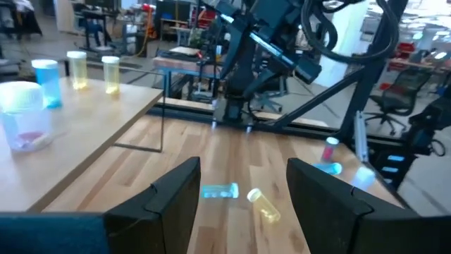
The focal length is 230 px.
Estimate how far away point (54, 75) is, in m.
0.31
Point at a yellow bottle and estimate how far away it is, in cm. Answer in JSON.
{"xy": [257, 198], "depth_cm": 41.7}
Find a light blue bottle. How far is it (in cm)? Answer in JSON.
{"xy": [213, 191], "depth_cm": 41.1}
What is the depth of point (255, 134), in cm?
69.1
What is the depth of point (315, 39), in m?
0.32
